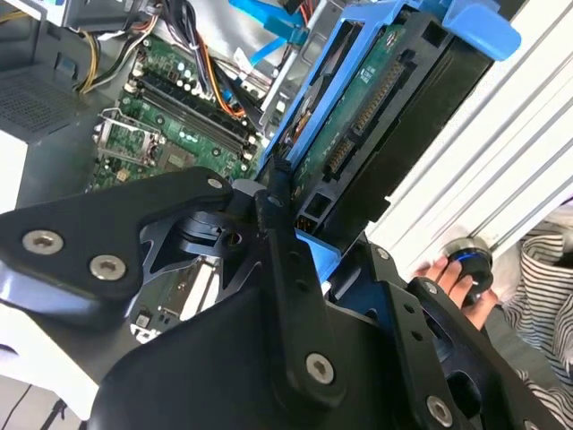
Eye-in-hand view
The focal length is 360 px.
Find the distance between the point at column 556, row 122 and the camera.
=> 40 cm
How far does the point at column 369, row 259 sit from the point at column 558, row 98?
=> 41 cm
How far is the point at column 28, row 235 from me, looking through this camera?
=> 7 cm
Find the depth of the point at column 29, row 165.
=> 31 cm
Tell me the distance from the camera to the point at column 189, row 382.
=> 6 cm
